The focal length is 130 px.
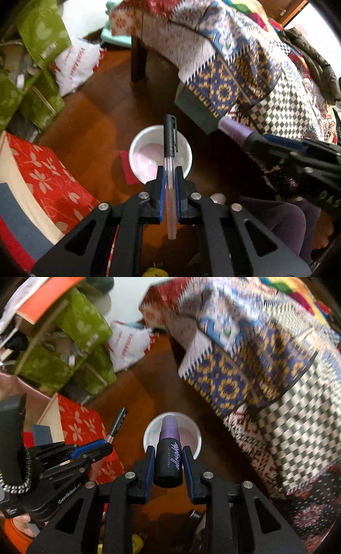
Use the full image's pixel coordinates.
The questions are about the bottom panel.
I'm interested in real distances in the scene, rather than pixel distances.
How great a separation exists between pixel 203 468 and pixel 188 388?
23.89 inches

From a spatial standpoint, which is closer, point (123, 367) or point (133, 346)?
point (133, 346)

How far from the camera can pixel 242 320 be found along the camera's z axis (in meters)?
0.15

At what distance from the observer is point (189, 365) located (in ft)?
0.80

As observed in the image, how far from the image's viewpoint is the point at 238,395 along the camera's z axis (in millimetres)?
234

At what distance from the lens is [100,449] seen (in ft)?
0.51

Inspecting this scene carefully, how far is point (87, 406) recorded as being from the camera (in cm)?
78.6

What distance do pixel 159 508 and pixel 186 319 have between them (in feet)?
2.44

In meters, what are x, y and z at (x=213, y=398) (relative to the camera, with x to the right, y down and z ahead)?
(0.099, -0.042, 0.263)

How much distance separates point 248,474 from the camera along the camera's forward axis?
47.8 centimetres

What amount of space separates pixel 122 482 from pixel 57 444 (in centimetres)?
14.6

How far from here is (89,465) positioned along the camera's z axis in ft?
0.40

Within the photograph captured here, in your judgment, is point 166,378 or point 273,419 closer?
point 273,419

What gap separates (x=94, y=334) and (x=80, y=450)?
0.47 metres

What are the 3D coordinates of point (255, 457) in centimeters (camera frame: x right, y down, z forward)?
(19.7, 8.7, 23.4)

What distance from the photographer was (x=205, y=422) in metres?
0.59

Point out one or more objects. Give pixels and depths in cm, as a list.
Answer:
- small black spray bottle (169, 458): 10.5 cm

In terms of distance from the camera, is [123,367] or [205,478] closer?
[205,478]
